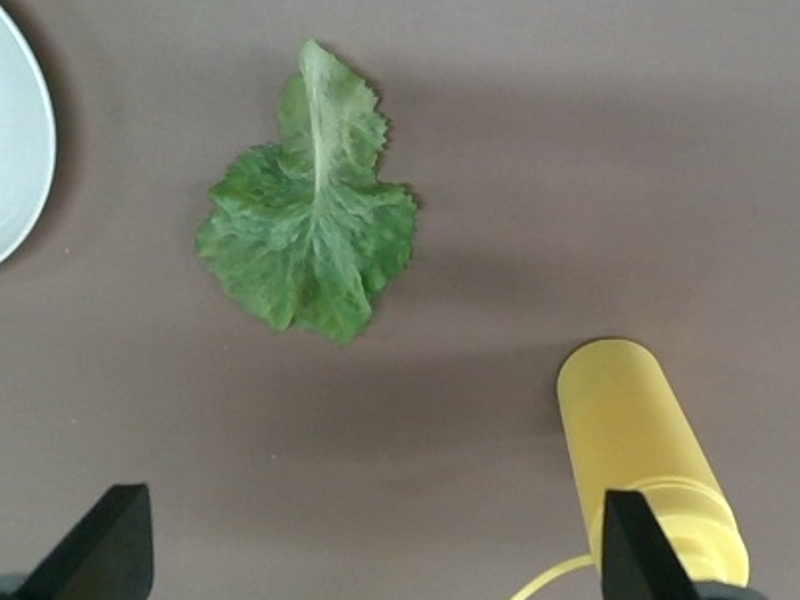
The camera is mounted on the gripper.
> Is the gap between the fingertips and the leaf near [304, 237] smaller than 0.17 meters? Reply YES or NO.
NO
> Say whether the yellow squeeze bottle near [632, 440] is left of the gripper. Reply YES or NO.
NO
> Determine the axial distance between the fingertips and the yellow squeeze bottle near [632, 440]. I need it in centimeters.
18.9 centimeters
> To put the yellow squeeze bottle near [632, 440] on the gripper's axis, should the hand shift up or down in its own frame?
down
